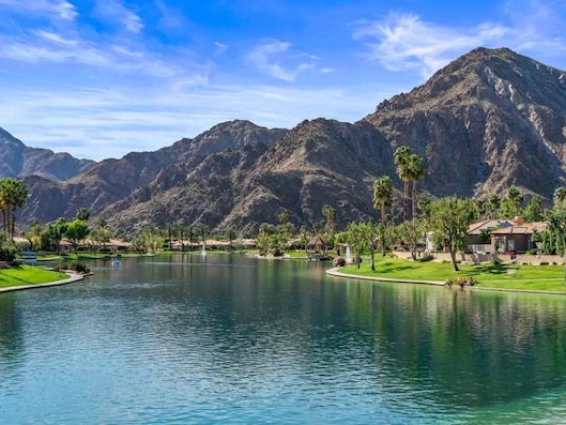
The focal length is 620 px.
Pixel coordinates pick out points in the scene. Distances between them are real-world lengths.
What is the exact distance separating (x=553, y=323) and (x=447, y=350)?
676 inches

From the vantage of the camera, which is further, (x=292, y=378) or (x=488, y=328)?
(x=488, y=328)

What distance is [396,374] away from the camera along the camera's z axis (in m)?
36.3

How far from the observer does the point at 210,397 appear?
103 ft

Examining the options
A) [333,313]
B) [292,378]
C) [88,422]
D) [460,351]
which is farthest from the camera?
[333,313]

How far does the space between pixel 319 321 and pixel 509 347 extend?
19.2m

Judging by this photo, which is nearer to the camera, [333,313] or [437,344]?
[437,344]

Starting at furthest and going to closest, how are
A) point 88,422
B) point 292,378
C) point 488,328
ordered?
point 488,328
point 292,378
point 88,422

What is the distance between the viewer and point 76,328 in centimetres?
5369

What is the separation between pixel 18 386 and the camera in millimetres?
32986

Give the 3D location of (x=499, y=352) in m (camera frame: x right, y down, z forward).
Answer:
(14.67, 9.53, 42.14)

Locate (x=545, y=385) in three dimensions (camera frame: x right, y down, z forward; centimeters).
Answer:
(1403, 928, 3323)

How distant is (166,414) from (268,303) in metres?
46.5

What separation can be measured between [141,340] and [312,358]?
47.3 ft

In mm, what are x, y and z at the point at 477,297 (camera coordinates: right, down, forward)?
(24909, 10829, 79352)

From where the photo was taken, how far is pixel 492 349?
142 feet

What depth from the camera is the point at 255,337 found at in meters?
49.4

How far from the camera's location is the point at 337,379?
115ft

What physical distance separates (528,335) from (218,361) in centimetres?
2487

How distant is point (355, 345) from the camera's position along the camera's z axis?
45761mm

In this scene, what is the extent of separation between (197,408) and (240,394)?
3.10m

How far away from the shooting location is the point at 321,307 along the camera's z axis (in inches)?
2739

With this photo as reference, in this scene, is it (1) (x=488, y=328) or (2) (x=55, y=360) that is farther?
(1) (x=488, y=328)
